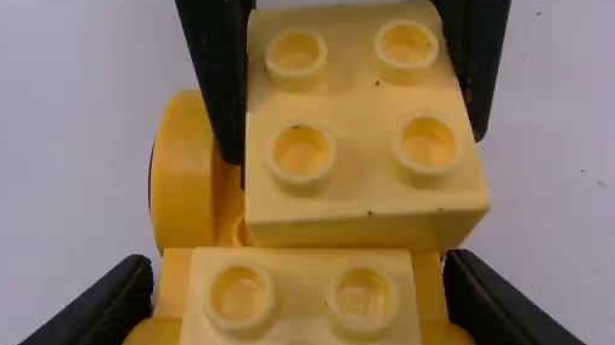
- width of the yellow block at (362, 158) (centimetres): 3.1
